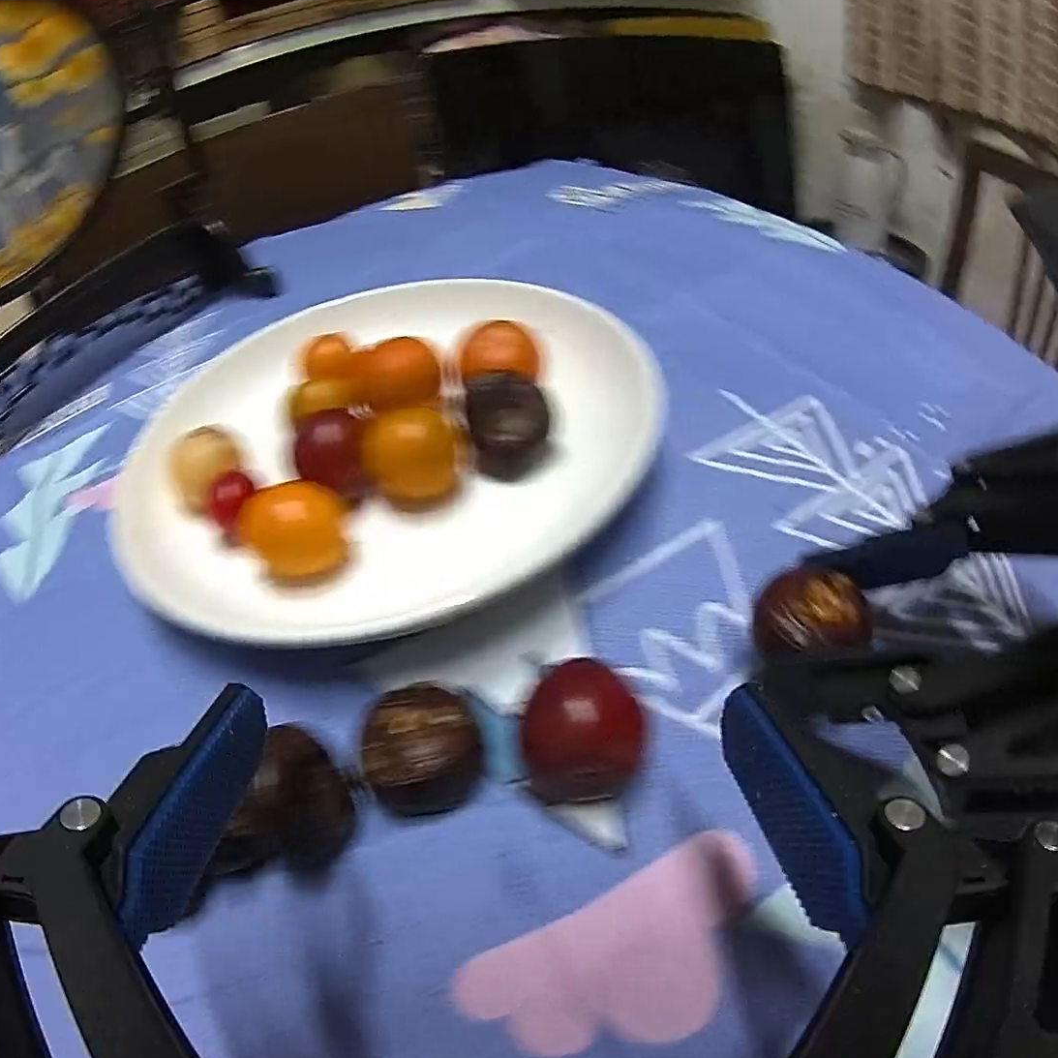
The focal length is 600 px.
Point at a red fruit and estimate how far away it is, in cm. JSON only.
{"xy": [584, 730], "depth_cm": 14.3}
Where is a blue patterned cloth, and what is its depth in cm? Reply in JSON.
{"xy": [743, 328], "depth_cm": 31.9}
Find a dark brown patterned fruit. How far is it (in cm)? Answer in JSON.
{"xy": [809, 612], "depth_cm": 15.0}
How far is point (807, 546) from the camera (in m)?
0.21
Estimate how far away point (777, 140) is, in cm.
123.6
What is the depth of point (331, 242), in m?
0.56
